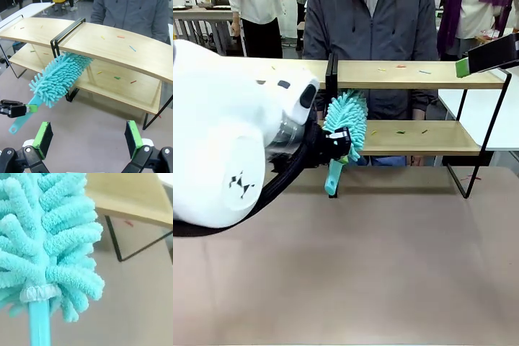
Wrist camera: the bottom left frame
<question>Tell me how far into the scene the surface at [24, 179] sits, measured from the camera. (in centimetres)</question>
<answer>12.2 cm from the camera.</answer>
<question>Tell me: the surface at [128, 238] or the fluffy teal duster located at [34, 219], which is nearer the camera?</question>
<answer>The fluffy teal duster located at [34, 219] is nearer.</answer>
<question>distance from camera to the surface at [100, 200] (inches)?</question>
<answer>About 15.0 in.</answer>
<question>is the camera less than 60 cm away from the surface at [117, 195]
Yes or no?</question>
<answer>Yes</answer>
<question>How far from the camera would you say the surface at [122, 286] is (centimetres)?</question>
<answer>Its depth is about 58.6 cm.</answer>
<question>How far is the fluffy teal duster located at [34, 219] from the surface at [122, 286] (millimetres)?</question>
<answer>Estimated: 479 mm.</answer>
